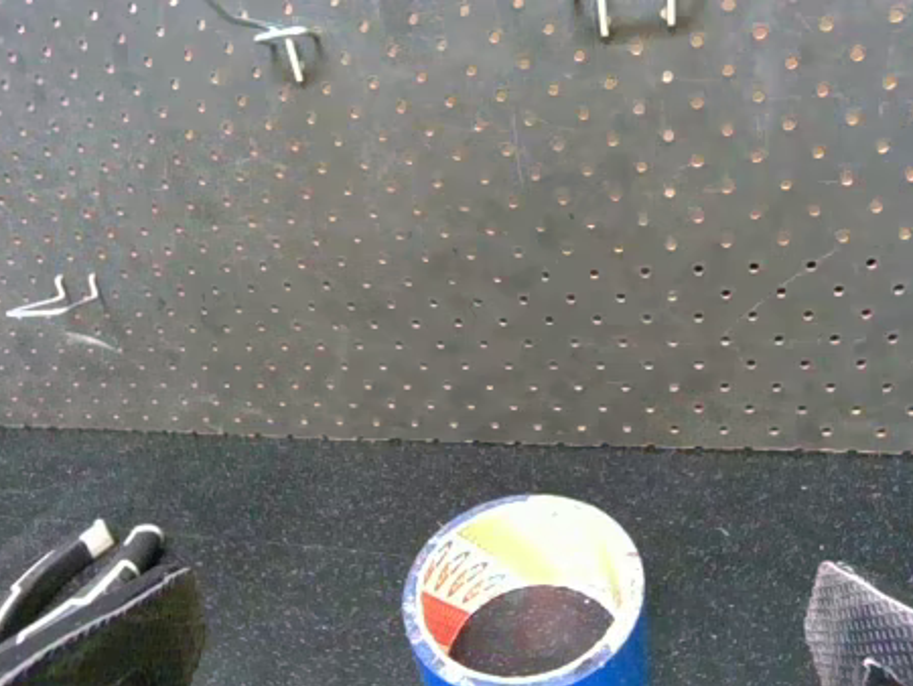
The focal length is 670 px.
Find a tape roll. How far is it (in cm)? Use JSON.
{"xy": [530, 544], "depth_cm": 27.9}
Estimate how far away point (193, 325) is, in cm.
42.7
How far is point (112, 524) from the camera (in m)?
0.390
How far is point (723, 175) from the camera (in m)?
0.308
